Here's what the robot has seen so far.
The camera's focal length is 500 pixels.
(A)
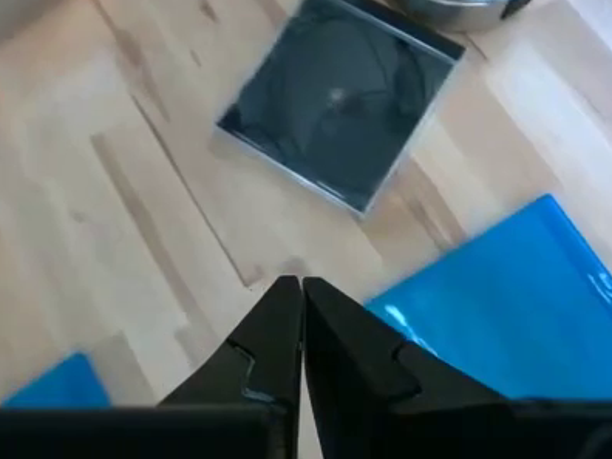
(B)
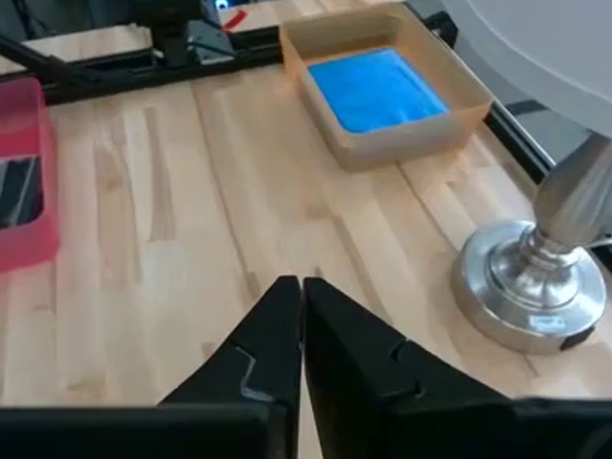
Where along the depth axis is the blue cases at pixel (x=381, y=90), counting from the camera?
The camera is 636 millimeters from the blue cases at pixel (x=381, y=90).
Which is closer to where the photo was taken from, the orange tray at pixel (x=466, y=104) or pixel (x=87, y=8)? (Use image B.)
The orange tray at pixel (x=466, y=104) is nearer.
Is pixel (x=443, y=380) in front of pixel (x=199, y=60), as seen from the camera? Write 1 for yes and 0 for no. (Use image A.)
1
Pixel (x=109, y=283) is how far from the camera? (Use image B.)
495 millimeters from the camera.
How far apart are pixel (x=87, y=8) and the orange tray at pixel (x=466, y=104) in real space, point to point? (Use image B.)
About 2149 millimeters.
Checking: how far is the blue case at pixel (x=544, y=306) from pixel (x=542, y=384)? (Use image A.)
Estimated: 47 millimeters.
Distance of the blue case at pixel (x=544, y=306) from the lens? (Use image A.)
Estimated at 330 millimeters.
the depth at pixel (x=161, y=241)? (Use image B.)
Depth: 529 millimeters.
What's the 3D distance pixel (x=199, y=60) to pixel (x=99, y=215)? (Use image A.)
It comes to 136 millimeters.
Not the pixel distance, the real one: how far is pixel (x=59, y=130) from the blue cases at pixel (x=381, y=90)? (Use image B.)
The distance is about 423 millimeters.
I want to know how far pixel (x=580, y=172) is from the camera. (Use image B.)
It's 369 millimeters away.
